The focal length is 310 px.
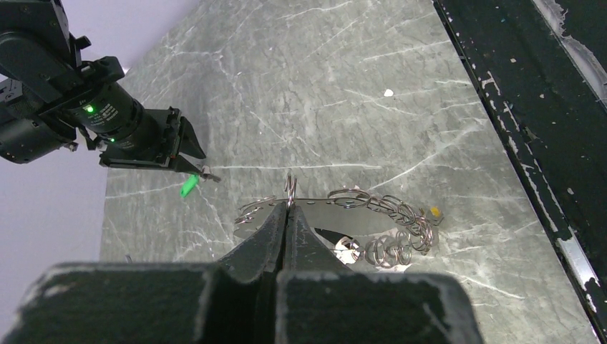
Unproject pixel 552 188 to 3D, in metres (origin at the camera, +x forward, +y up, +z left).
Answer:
(0.226, -0.010, -0.185)

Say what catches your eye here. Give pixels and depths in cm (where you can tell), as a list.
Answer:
- small yellow tag (434,211): 27.1 cm
- keyring (387,208)

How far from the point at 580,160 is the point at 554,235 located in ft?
0.186

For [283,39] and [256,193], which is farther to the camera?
[283,39]

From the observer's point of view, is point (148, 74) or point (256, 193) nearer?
point (256, 193)

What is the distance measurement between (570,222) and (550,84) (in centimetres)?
10.8

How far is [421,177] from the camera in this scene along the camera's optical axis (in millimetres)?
284

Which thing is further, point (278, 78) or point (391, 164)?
point (278, 78)

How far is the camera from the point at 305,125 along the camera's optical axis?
382 millimetres

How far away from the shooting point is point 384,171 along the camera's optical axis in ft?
1.008

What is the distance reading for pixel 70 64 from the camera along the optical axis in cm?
25.6

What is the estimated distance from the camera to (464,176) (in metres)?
0.263

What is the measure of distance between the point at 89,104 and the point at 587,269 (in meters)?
0.419

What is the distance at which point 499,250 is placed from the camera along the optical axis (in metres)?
0.236

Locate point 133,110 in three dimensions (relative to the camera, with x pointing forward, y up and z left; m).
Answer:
(0.340, 0.070, 0.187)

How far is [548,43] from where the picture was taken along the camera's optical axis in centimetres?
24.9

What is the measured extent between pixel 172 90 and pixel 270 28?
0.257 metres

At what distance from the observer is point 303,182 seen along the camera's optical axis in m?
0.362
